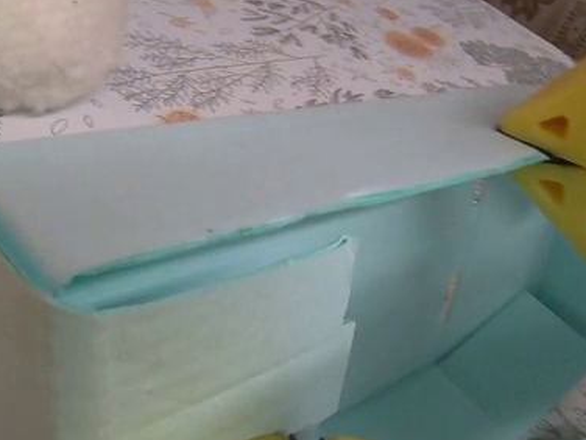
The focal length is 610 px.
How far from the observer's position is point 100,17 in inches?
8.98

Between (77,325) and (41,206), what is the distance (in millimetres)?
18

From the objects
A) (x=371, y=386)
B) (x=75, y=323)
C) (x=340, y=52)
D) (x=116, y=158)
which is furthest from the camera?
(x=340, y=52)

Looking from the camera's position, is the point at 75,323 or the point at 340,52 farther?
the point at 340,52

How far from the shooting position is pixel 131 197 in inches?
3.04

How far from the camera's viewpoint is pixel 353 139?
108 millimetres

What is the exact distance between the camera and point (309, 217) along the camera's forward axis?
0.266 feet

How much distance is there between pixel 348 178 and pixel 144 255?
37 mm

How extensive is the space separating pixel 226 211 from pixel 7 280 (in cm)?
2.7

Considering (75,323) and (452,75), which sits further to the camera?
(452,75)

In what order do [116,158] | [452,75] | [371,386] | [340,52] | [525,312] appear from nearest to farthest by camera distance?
[116,158] < [371,386] < [525,312] < [340,52] < [452,75]

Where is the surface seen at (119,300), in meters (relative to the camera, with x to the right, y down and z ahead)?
(-0.019, 0.009, 0.065)

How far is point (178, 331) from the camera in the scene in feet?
0.227

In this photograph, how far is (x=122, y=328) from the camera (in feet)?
0.208

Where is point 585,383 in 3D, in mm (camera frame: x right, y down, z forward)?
(114, 64, 234)

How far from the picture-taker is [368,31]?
0.453 m

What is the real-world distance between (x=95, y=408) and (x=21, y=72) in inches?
7.26

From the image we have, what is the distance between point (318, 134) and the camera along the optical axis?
0.108 m

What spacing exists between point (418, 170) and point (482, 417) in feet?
0.444

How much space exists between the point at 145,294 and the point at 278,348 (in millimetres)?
23

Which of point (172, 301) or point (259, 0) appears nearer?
point (172, 301)

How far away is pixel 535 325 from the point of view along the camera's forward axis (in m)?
0.222

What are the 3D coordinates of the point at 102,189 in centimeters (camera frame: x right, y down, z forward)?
(-2.4, -0.4, 7.8)
